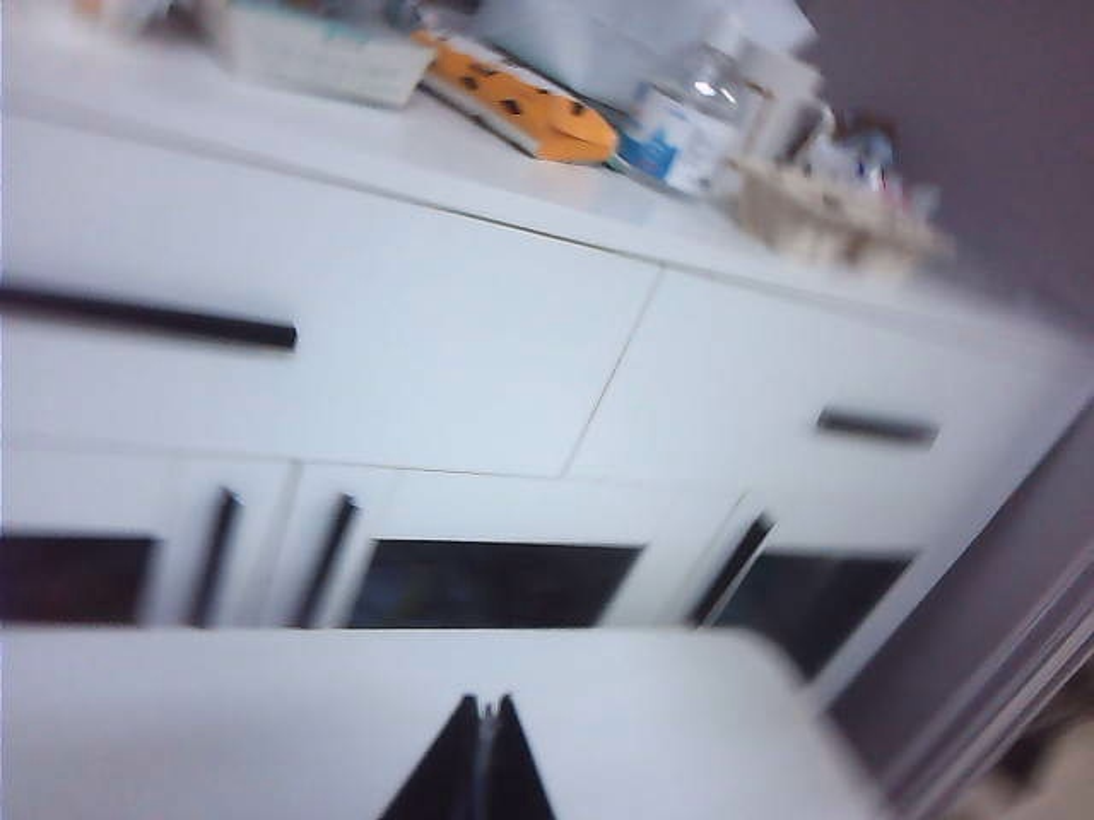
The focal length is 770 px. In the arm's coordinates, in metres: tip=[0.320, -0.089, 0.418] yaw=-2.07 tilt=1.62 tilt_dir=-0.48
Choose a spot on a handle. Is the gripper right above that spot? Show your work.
Handle: at (17, 298)
Spot straight below the gripper: below the picture
Error right in the picture: about -0.227 m
Error up in the picture: about 0.295 m
Picture right, in the arm's axes = (cos(yaw), sin(yaw)) = (cos(-2.07), sin(-2.07)) = (-0.479, -0.878)
Picture up, in the arm's axes = (-sin(yaw), cos(yaw)) = (0.878, -0.479)
Move = error right * picture right + error up * picture up = -0.227 * (-0.479, -0.878) + 0.295 * (0.878, -0.479) = (0.368, 0.058) m
New position = tip + move = (0.320, -0.089) + (0.368, 0.058) = (0.688, -0.031) m
Distance to move = sqrt(0.368^2 + 0.058^2) = 0.373 m
Lined up (within 0.02 m)? 0.373 >= 0.02, so no
